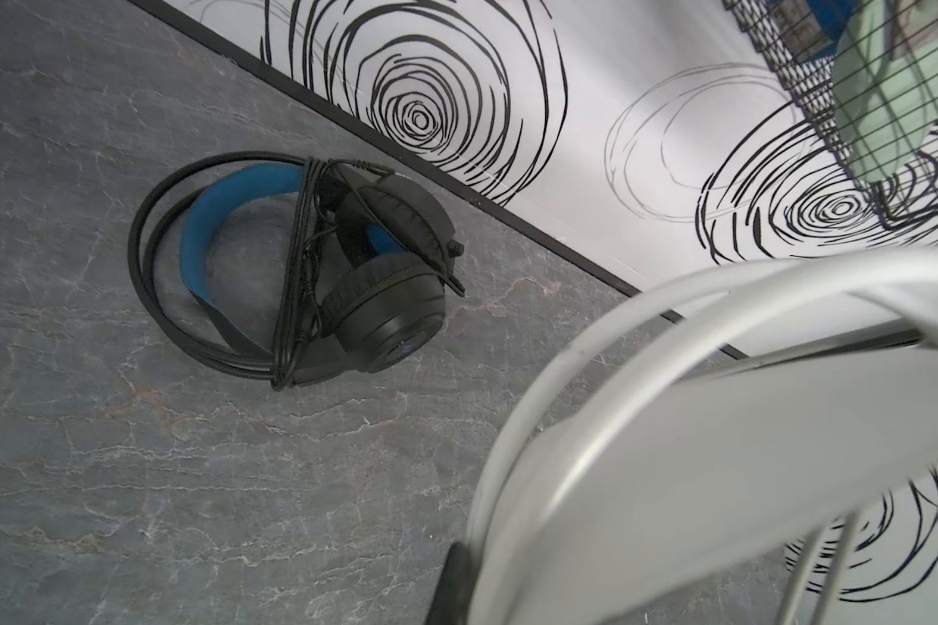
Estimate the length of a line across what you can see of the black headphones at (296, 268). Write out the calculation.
Real size ≈ 17.6 cm
Opposite edges: (296, 157), (296, 384)
Size in pixels = 384 − 157 = 227 px
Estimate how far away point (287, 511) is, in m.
0.29
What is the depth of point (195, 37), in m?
0.37
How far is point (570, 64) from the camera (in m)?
0.39
